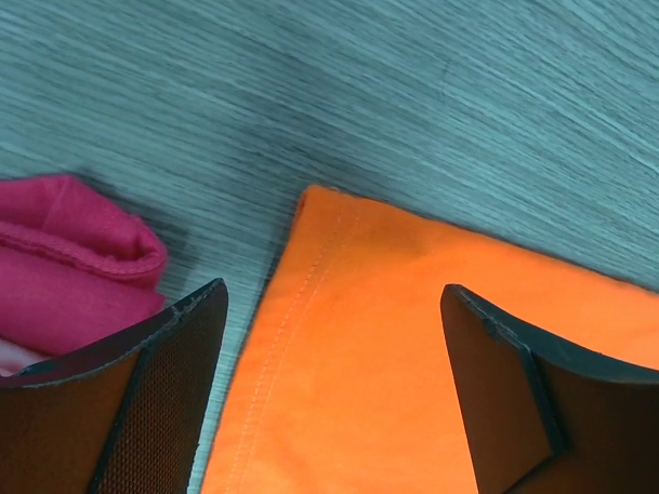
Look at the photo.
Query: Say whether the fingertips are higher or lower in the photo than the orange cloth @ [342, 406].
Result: Higher
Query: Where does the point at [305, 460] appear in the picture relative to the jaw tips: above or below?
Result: Below
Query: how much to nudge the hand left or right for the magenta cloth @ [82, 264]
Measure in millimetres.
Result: Left by 78 millimetres
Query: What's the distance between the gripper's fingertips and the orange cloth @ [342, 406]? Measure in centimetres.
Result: 7.8 centimetres
